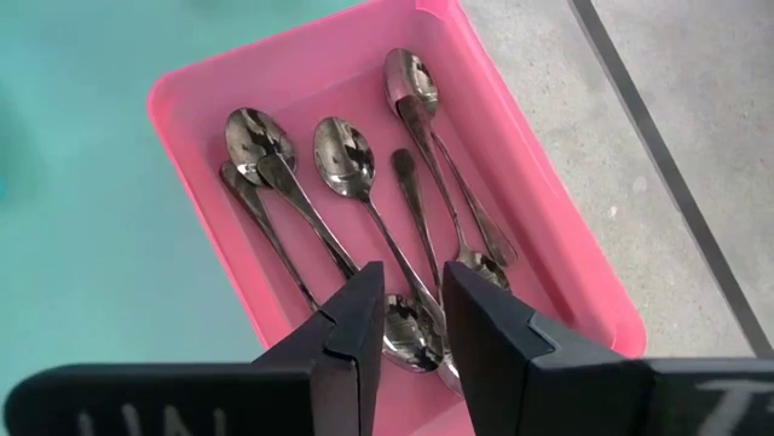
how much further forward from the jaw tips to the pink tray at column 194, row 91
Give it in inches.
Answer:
roughly 4.9 inches
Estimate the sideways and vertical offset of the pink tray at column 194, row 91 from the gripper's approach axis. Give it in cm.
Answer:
left: 11.4 centimetres, up: 4.6 centimetres
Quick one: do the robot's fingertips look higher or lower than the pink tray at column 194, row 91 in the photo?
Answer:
lower
